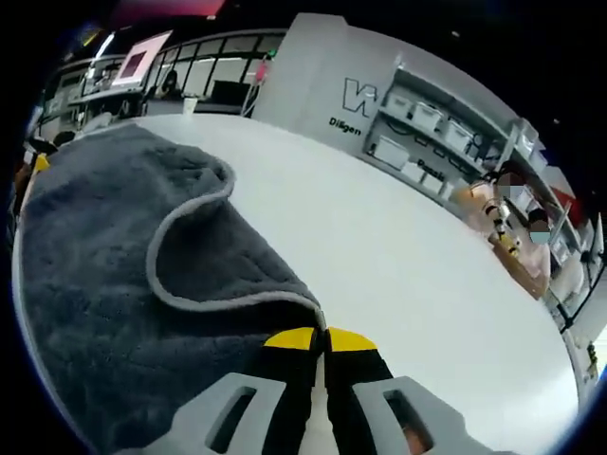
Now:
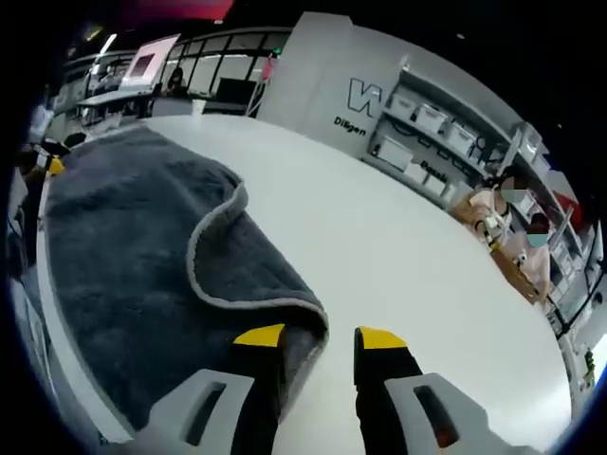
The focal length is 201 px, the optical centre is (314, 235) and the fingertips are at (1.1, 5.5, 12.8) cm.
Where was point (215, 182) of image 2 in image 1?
[193, 168]
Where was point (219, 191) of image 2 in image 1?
[196, 177]
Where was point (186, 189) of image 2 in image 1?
[161, 176]
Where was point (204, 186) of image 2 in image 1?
[180, 173]
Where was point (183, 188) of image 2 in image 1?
[158, 175]
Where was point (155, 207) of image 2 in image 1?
[126, 195]
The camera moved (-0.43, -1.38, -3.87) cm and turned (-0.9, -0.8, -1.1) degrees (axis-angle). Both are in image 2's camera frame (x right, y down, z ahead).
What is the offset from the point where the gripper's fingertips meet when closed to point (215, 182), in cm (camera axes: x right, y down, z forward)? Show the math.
In image 1: (193, 168)
Lens distortion: too large to triangulate
Estimated depth ≈ 26.2 cm
Right of the camera ≈ -14.5 cm
Down from the camera ≈ -7.8 cm
Offset = (right, down, depth) − fingertips = (-14.5, -7.8, 26.2) − (1.1, 5.5, 12.8) = (-15.6, -13.3, 13.4) cm
Is that point where the fingertips would close? no
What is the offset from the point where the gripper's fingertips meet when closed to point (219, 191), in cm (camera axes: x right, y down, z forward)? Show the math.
In image 1: (196, 177)
Lens distortion: too large to triangulate
Estimated depth ≈ 25.1 cm
Right of the camera ≈ -13.2 cm
Down from the camera ≈ -6.0 cm
Offset = (right, down, depth) − fingertips = (-13.2, -6.0, 25.1) − (1.1, 5.5, 12.8) = (-14.3, -11.5, 12.3) cm
Is that point where the fingertips would close? no
